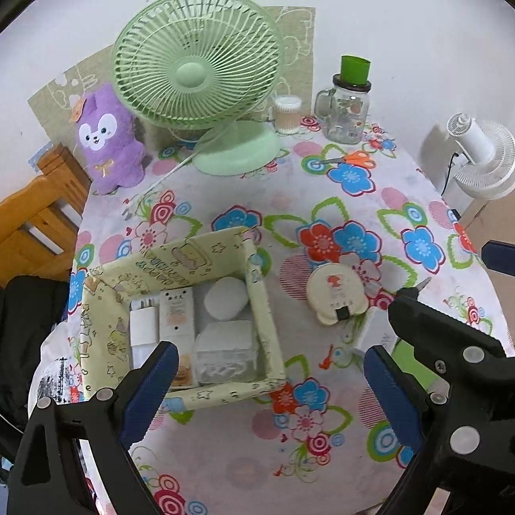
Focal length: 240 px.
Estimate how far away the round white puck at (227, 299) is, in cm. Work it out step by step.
Real size: about 4.8 cm
Opposite edges: (212, 284), (240, 312)
Size in the image = sqrt((240 - 212)^2 + (312 - 284)^2) = 40 px
Depth = focal length * real size / size in the image = 240 * 4.8 / 40 = 28.8 cm
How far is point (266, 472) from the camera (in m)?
0.215
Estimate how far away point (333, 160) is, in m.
0.409
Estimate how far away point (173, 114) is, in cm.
24.6
